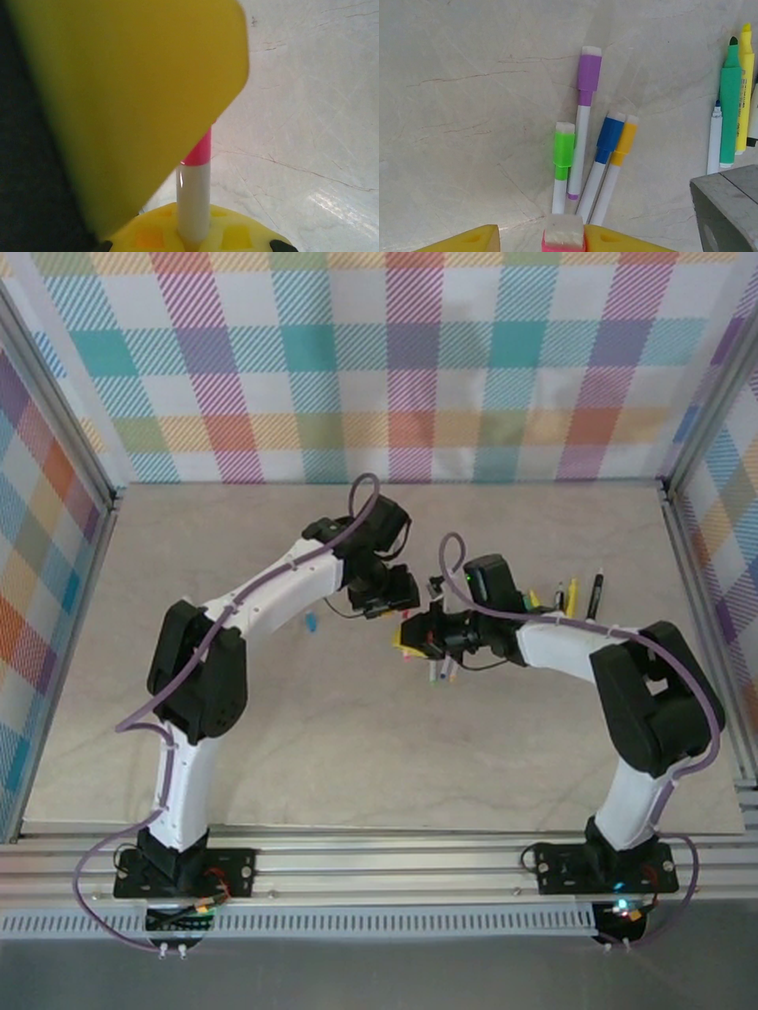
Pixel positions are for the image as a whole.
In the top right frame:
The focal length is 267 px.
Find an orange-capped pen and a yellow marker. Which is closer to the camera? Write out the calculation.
Orange-capped pen: pixel (615, 171), depth ~ 21.2 cm
Yellow marker: pixel (746, 83), depth ~ 24.5 cm
Comparison: 21.2 < 24.5
Closer to the camera: orange-capped pen
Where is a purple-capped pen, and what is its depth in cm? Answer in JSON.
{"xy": [582, 120], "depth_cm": 19.1}
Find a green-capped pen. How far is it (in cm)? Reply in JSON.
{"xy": [561, 168], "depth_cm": 19.1}
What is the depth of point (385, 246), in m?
0.17
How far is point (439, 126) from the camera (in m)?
0.16
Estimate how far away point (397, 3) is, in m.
0.14
